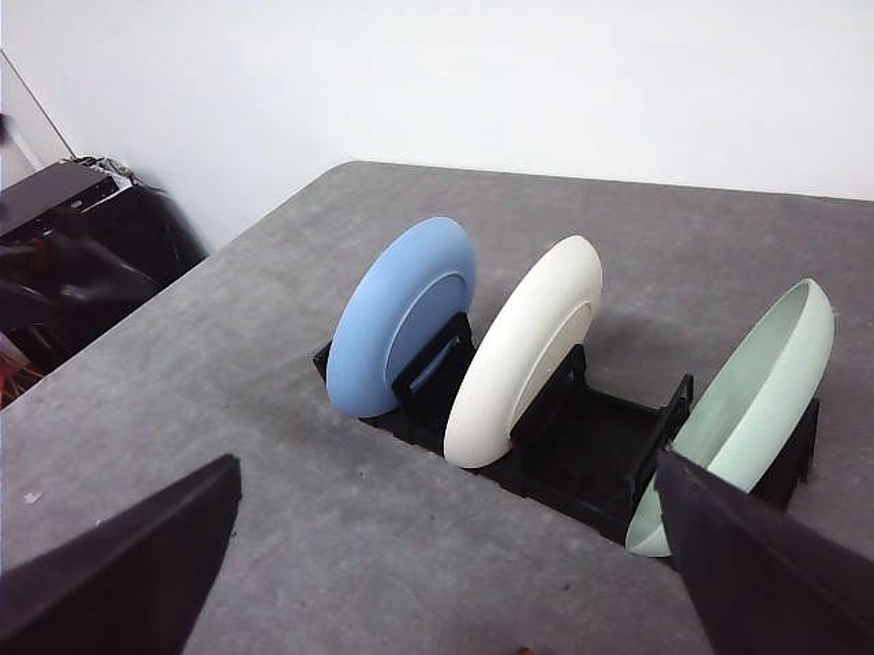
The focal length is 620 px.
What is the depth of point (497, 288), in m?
0.730
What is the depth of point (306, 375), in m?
0.704
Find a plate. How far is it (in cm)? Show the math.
Location: (544, 319)
Opposite edges: (449, 461), (593, 247)
Size in pixels = √((593 - 449)² + (461 - 247)²) = 258 px
Actual size ≈ 18.7 cm
Distance = focal length · actual size / size in pixels = 620 · 18.7 / 258 = 44.9 cm
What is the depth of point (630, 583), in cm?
43.0
